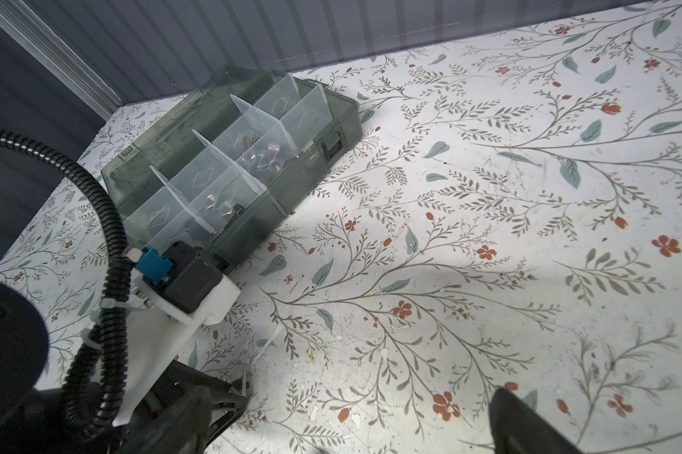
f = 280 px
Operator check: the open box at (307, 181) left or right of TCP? left
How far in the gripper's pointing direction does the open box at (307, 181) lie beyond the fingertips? 10.6 inches
